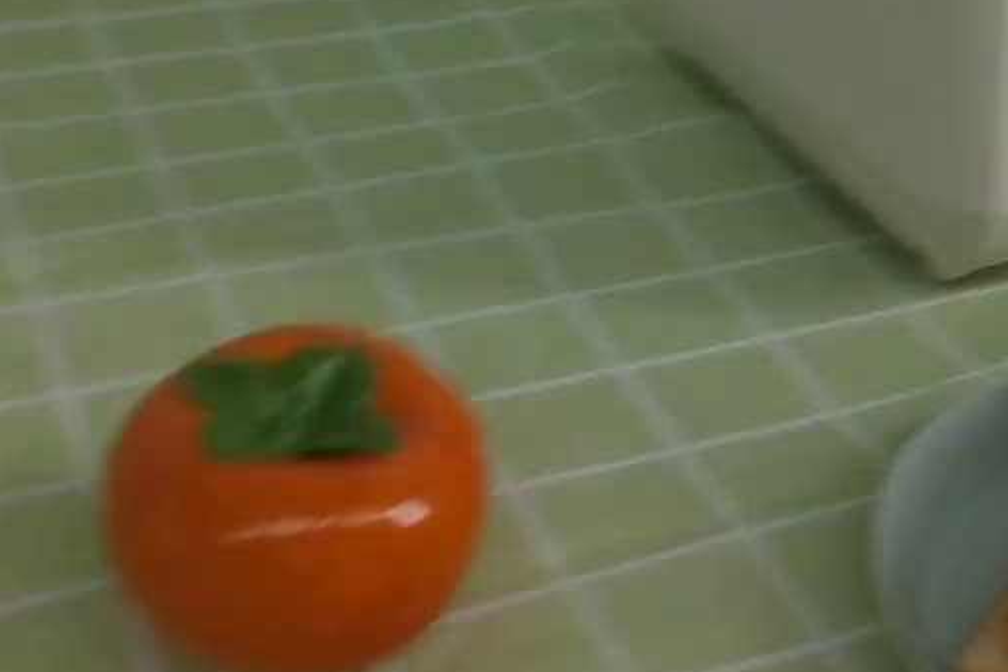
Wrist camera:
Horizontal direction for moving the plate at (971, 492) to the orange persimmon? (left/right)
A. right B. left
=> B.
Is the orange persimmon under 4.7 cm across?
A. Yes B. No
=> B.
